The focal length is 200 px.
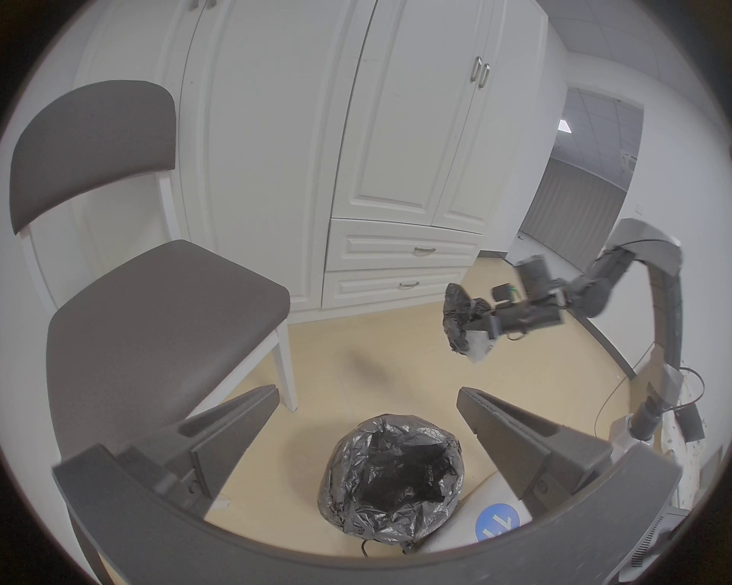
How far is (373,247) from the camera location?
2.226 ft

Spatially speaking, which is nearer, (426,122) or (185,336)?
(185,336)

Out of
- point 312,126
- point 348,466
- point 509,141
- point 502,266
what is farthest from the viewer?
point 502,266

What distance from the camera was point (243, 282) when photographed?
0.274 meters

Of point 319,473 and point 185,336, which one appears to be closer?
point 185,336

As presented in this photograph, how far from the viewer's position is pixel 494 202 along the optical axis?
786 millimetres

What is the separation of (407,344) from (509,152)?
0.966m

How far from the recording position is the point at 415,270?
33.85 inches

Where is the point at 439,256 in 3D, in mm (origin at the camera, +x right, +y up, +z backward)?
(329, 165, -847)

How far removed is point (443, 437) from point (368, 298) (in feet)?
2.010

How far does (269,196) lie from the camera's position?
0.450 metres

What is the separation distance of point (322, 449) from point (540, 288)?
2.036 ft

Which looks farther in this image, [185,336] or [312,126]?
[312,126]

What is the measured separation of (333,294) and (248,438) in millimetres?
697

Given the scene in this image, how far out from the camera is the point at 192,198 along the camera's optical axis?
1.182 ft

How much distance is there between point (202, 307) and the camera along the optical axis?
217 mm

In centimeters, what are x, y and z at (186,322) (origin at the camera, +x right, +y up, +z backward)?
(-22.2, -3.6, -19.1)

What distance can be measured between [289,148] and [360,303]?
624mm

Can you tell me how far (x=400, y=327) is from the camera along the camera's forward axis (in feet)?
2.977

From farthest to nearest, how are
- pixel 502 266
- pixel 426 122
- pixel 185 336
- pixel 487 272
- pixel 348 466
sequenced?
pixel 502 266, pixel 487 272, pixel 426 122, pixel 348 466, pixel 185 336

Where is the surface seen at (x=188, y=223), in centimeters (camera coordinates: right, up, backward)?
(-46.0, 18.1, -39.0)

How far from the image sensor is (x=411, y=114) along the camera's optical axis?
0.435m
